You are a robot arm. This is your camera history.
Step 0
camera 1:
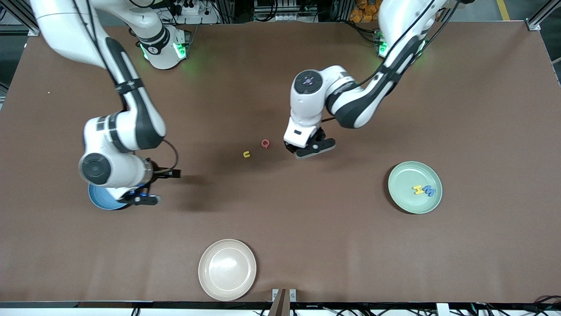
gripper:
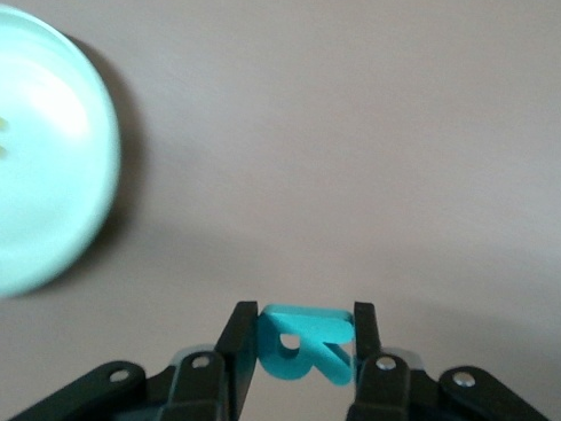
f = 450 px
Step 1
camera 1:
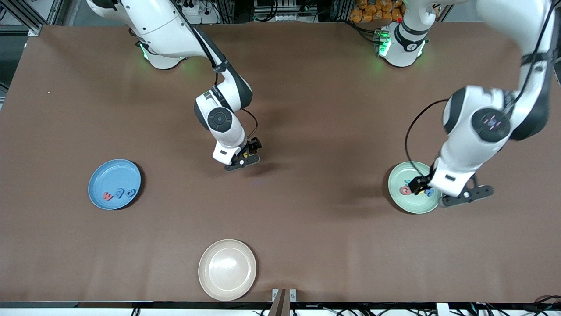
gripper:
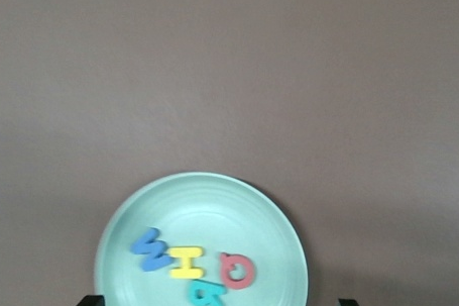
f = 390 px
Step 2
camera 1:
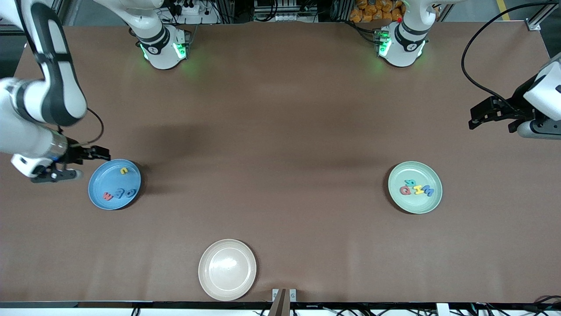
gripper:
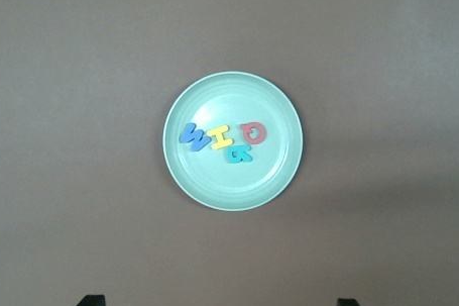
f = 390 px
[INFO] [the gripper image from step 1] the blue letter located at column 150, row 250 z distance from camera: 0.382 m
